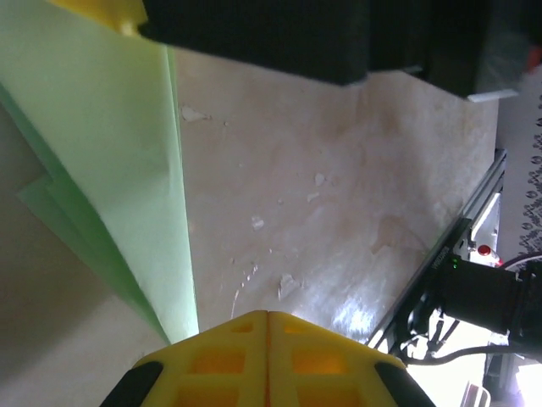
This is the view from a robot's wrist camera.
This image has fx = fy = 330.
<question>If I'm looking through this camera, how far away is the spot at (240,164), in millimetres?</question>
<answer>134</answer>
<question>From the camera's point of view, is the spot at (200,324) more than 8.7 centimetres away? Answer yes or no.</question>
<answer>yes</answer>
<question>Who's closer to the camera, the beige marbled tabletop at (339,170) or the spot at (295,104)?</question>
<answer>spot at (295,104)</answer>
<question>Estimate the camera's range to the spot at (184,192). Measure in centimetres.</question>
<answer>11.7</answer>
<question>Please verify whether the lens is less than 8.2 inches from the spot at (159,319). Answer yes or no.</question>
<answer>yes</answer>
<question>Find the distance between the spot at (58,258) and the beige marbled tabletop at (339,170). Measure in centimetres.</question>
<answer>14.2</answer>
